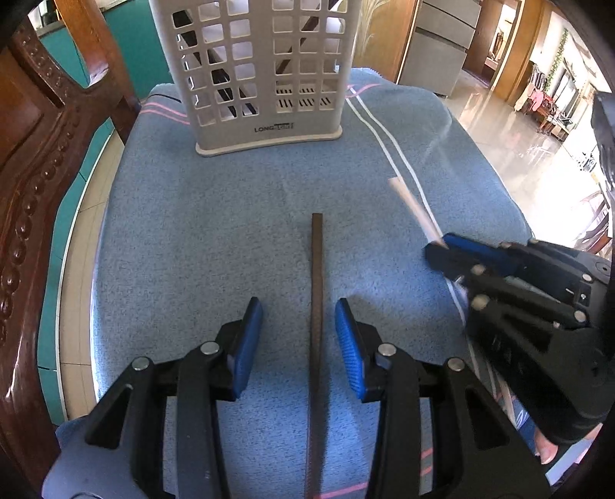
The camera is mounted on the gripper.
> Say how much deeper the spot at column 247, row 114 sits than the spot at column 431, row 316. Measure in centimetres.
4.0 centimeters
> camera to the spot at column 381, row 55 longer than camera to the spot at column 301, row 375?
yes
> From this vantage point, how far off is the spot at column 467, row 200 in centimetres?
16.5 centimeters
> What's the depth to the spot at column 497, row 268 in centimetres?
9.2 centimeters
